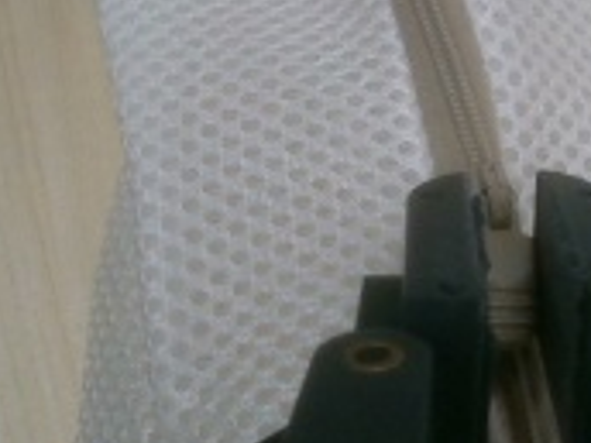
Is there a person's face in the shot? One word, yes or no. No
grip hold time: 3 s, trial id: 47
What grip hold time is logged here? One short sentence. The grip hold time is 3 s.
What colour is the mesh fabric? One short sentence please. The mesh fabric is white.
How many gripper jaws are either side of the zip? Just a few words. Two jaws.
the depth at point <87, 207>? I need it in inches. 6.6 in.
